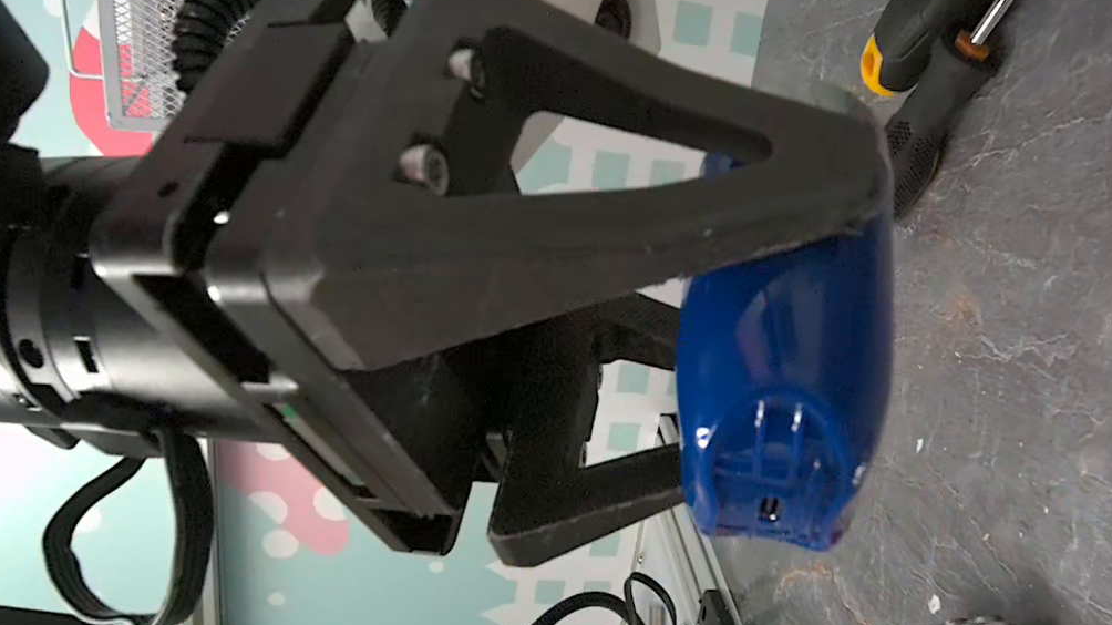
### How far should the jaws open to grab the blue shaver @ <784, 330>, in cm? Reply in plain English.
Best guess: 3.1 cm.

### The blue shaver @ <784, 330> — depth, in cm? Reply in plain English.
Its depth is about 10.6 cm.

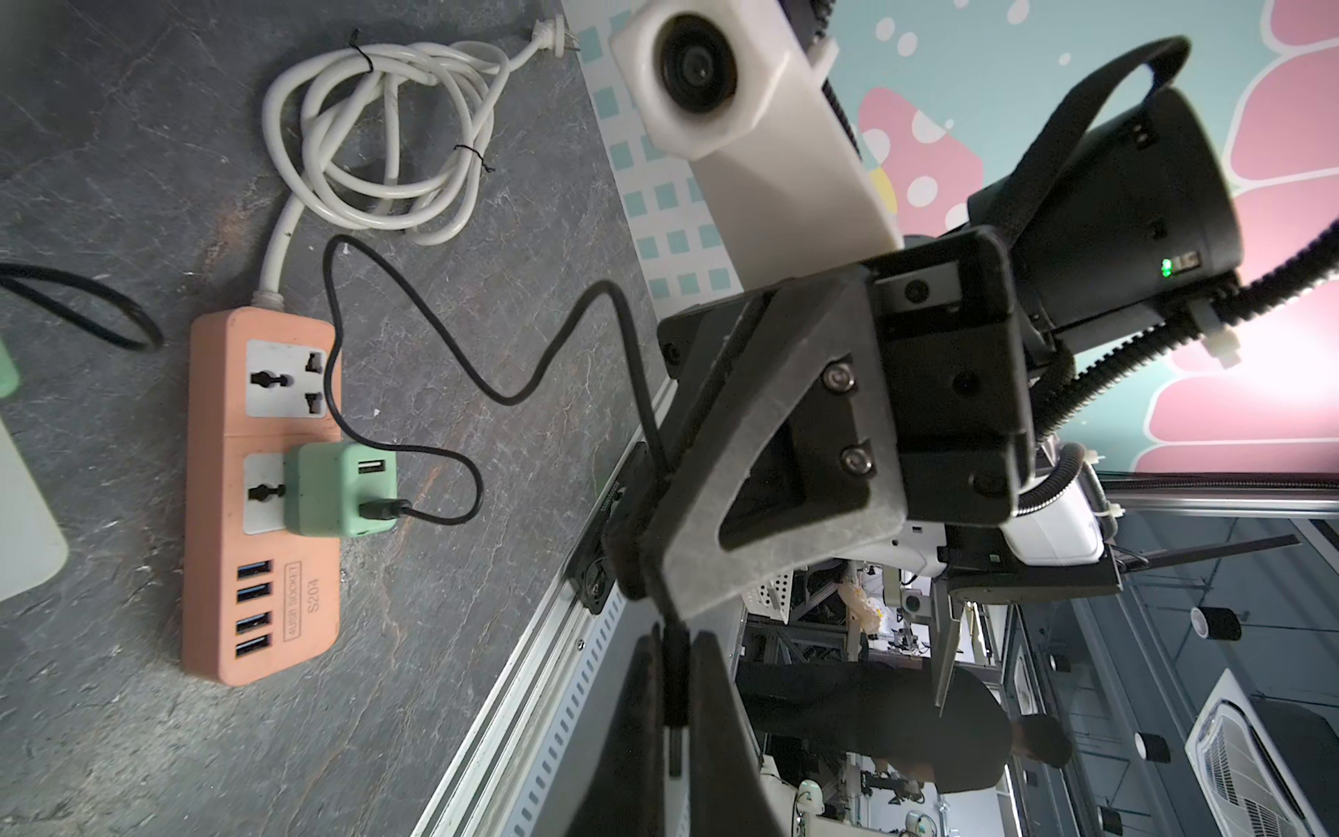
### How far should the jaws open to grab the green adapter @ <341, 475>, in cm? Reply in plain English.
Best guess: 5.2 cm.

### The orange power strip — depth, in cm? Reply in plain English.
Its depth is about 21.1 cm.

